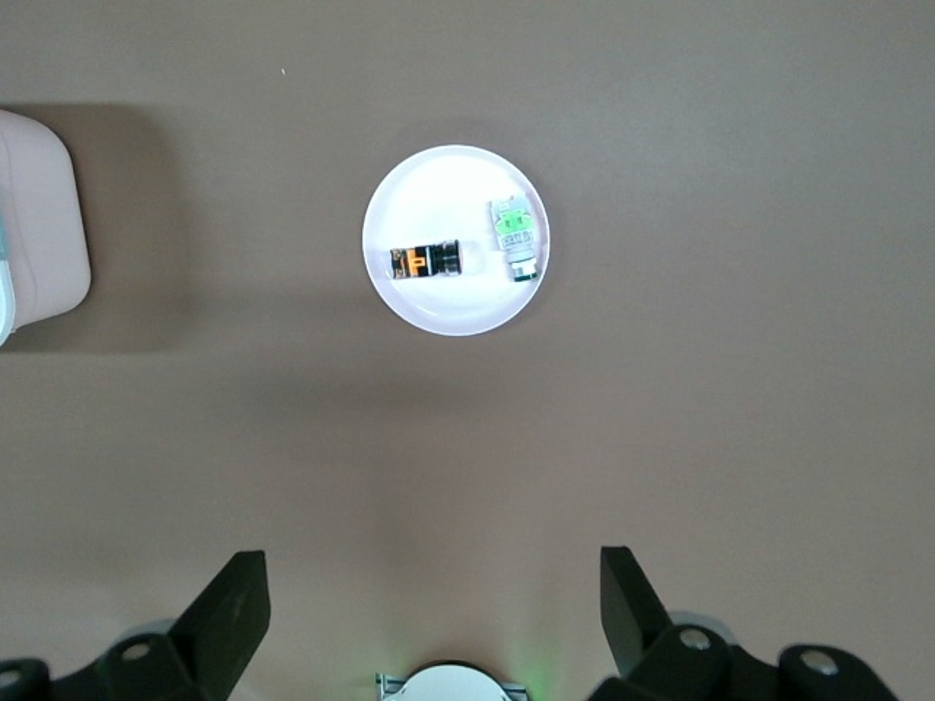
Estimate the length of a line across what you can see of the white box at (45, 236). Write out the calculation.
True span ≈ 18.5 cm
Opposite edges: (45, 126), (45, 317)
Span in pixels = 317 − 126 = 191 px
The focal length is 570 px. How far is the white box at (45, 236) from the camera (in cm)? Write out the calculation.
Depth = focal length × true span / span in pixels = 570 × 18.5 / 191 = 55.2 cm
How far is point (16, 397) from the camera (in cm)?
65.0
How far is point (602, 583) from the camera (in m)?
0.15
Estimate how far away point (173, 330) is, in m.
0.61
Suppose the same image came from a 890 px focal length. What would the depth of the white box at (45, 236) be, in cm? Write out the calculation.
Depth = focal length × true span / span in pixels = 890 × 18.5 / 191 = 86.2 cm
